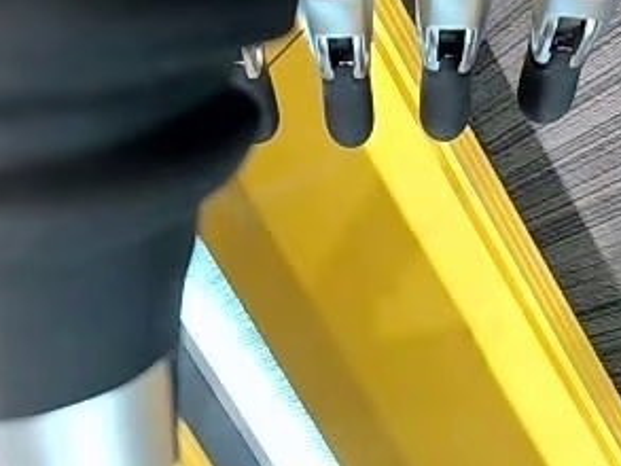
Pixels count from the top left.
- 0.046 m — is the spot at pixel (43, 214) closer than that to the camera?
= No
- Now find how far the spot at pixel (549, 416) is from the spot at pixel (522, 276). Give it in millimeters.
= 137
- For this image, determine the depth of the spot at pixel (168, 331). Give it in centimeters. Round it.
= 8
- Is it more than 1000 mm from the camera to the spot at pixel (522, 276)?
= No
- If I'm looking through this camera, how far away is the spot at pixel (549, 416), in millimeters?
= 593
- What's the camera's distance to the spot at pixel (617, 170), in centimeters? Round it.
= 66
